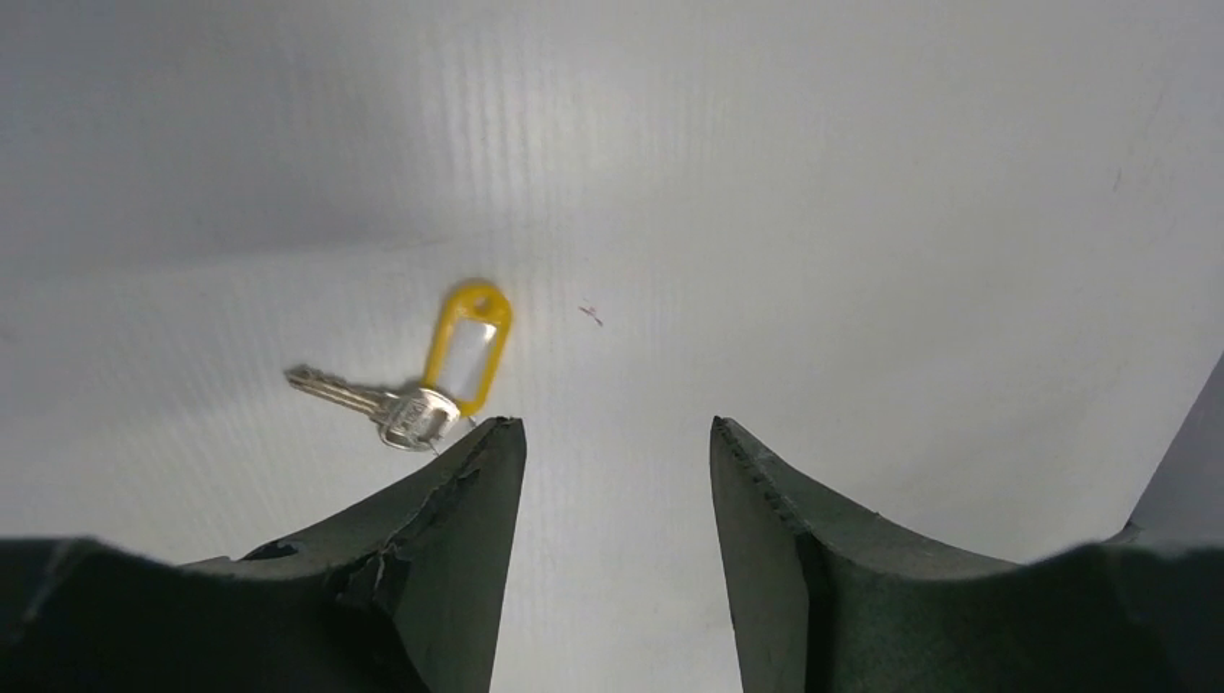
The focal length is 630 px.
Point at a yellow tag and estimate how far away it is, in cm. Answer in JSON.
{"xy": [474, 324], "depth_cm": 20.7}
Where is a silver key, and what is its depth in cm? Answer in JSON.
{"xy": [414, 415], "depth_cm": 21.3}
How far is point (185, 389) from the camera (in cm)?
17.7
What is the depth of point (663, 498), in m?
0.290
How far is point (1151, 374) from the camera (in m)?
0.485
